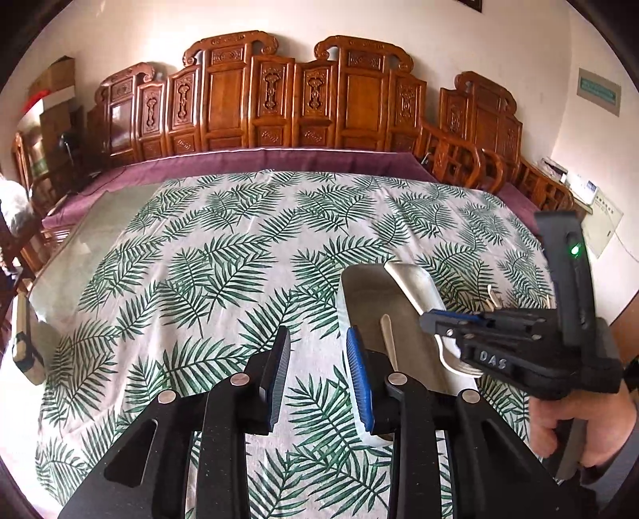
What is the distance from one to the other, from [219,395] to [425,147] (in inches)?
52.74

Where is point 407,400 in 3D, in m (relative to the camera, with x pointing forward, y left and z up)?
(0.066, -0.028, -0.040)

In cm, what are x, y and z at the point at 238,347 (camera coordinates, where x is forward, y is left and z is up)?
(26.7, 9.5, -8.8)

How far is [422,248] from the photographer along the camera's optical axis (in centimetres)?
42.2

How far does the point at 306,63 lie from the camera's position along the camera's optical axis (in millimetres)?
890

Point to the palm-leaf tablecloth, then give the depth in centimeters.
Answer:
[200,260], 36.1 centimeters

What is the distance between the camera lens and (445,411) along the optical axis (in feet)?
0.205

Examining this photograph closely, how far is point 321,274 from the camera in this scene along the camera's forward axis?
0.360 m

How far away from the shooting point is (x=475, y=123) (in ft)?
3.423

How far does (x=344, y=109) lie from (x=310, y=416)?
1.266 m

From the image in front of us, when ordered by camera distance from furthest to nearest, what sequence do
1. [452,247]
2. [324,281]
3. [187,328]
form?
[452,247], [324,281], [187,328]

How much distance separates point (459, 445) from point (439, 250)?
0.428 m

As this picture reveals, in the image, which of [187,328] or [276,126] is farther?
[276,126]

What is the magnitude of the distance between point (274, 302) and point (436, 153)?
106.0cm

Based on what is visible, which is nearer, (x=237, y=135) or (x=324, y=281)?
(x=324, y=281)

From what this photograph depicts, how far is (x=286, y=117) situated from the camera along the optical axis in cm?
103.7

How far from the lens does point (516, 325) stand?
5.97 inches

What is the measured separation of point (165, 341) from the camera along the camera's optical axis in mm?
256
